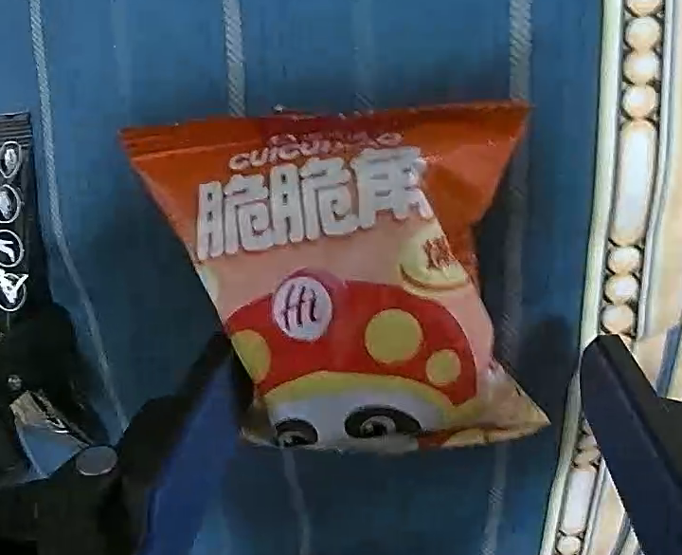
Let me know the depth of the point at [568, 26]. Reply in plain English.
That's 120 mm.
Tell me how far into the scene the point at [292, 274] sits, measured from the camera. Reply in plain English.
That's 112 mm.
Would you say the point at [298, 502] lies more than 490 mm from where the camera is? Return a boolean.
False
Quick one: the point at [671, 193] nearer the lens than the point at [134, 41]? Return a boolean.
True
